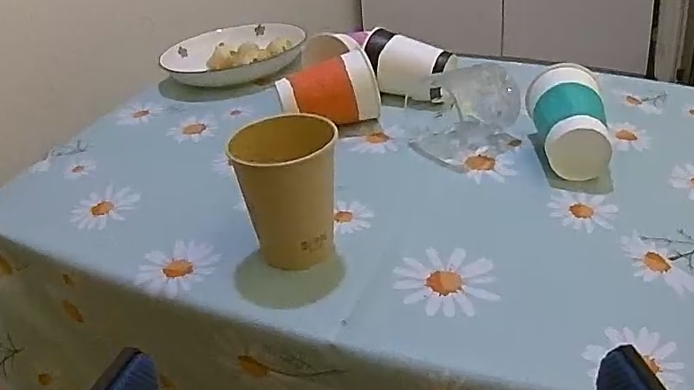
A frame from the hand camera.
Tell me how wide the plain brown paper cup at [289, 225] is. Use metres.
=> I'd estimate 0.058 meters.
Calculate the distance from the teal-sleeved cup at [565, 105] to the plain brown paper cup at [289, 225]. Use metres.
=> ~0.249 meters
The plain brown paper cup at [289, 225] — how long is it, in metres?
=> 0.105 meters, roughly.
So which is further, the orange cup at [338, 89] or the plain brown paper cup at [289, 225]?
=> The orange cup lies farther out.
